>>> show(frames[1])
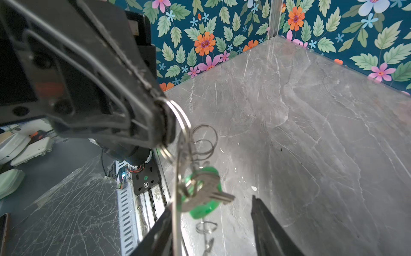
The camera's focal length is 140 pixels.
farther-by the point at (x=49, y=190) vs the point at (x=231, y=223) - 0.11m.
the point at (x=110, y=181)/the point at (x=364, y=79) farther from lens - The point at (x=364, y=79).
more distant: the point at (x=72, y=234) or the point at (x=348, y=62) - The point at (x=348, y=62).
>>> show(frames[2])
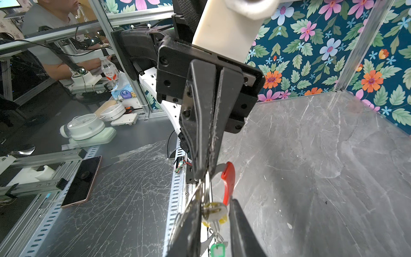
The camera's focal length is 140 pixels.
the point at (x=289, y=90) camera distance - 0.78m.
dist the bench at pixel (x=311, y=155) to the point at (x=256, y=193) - 0.23m.
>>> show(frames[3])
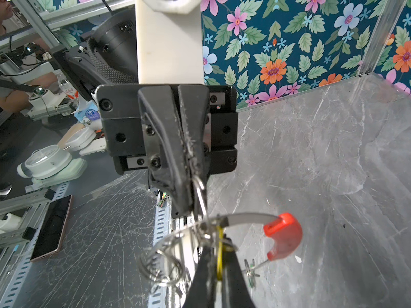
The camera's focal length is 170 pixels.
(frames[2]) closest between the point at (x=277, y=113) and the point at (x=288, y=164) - The point at (x=288, y=164).
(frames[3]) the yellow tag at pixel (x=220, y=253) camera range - 0.08m.
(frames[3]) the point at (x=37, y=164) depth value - 0.59m.
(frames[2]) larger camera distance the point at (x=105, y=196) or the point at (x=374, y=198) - The point at (x=105, y=196).
